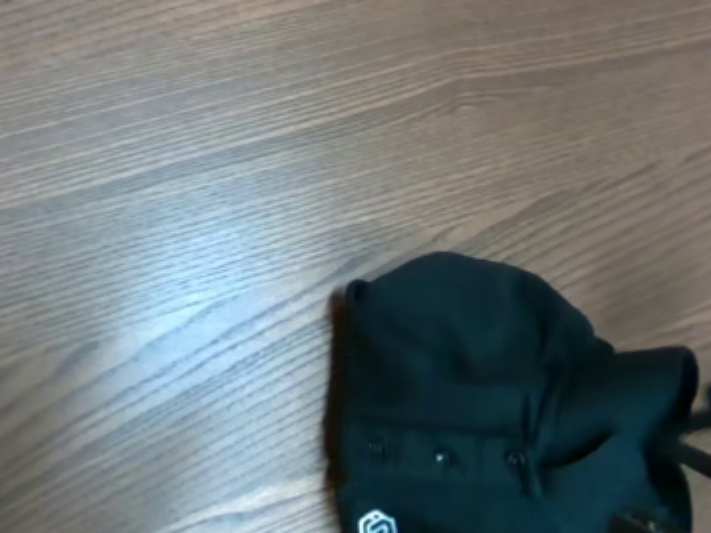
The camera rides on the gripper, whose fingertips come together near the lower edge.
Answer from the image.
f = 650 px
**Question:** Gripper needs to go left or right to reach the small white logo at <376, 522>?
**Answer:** right

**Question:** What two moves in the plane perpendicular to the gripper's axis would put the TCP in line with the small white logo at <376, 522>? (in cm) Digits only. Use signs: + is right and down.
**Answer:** 4.9, 22.1

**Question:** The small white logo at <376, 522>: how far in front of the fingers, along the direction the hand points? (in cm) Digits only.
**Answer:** 22.3

